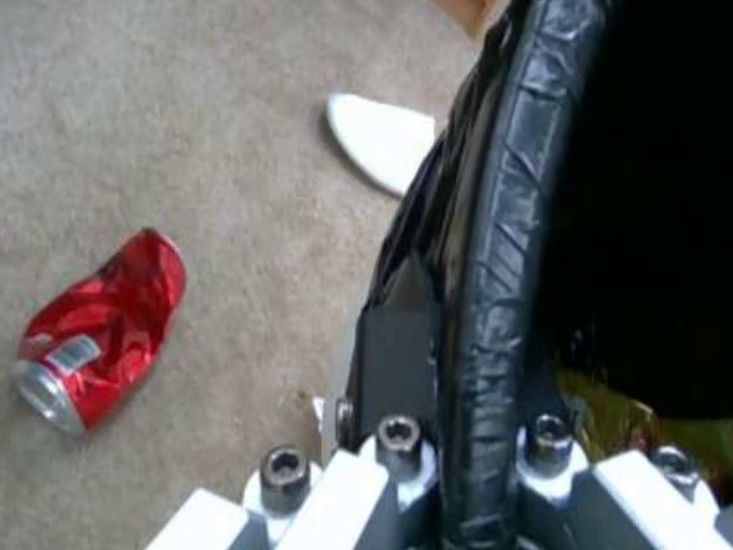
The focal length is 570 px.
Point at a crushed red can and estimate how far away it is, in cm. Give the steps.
Position in the image: (100, 328)
Endpoints: (64, 291), (151, 368)
Size in the image = √((151 − 64)² + (368 − 291)²) = 116 px
True size ≈ 7.9 cm
Depth = focal length × true size ÷ size in the image = 570 × 7.9 ÷ 116 = 38.8 cm
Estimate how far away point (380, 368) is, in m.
0.10
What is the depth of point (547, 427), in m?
0.09
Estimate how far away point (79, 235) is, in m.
0.46
